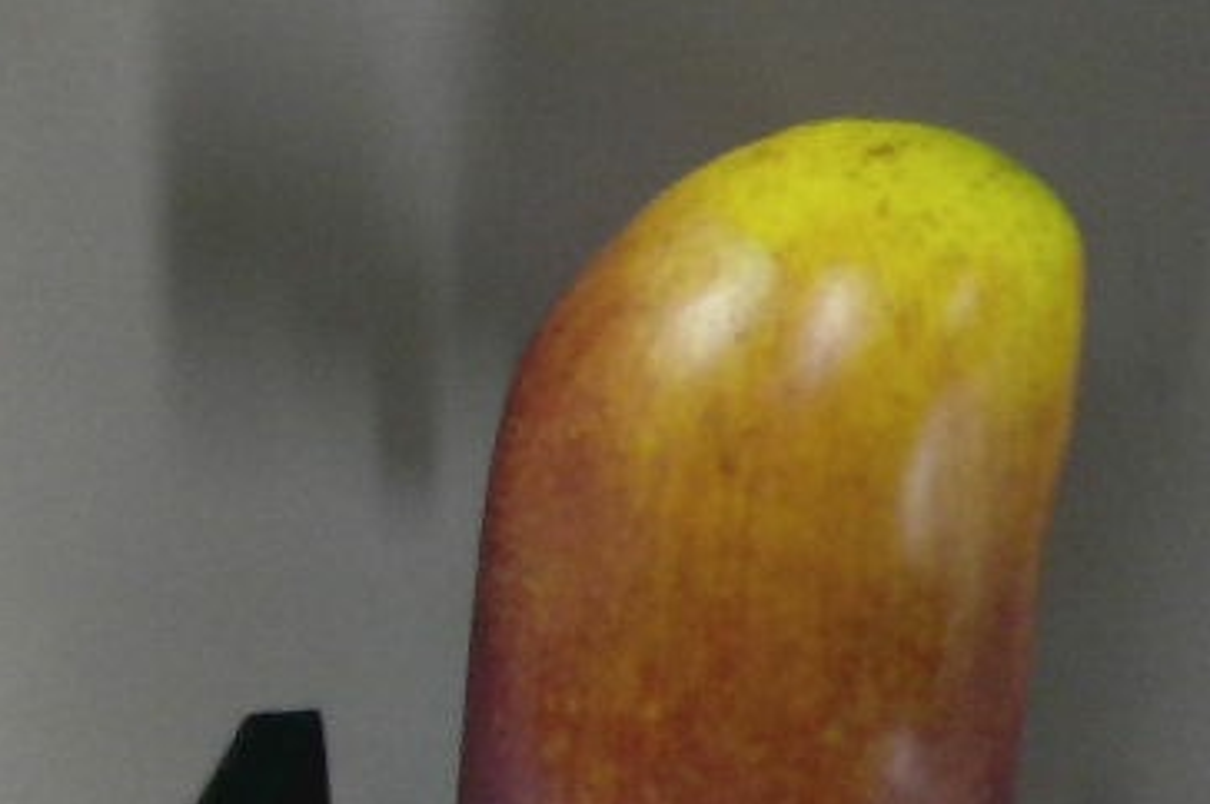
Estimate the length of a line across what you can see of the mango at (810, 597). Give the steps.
True size ≈ 5.7 cm
Edges: (478, 563), (1030, 621)
Size in the image = √((1030 - 478)² + (621 - 563)²) = 555 px
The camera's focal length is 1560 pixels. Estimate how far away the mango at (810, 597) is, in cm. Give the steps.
Depth = focal length × true size / size in the image = 1560 × 5.7 / 555 = 16.0 cm
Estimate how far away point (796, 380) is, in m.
0.148
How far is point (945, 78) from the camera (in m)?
0.188
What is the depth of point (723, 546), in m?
0.150
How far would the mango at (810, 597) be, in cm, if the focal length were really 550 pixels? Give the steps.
Depth = focal length × true size / size in the image = 550 × 5.7 / 555 = 5.6 cm
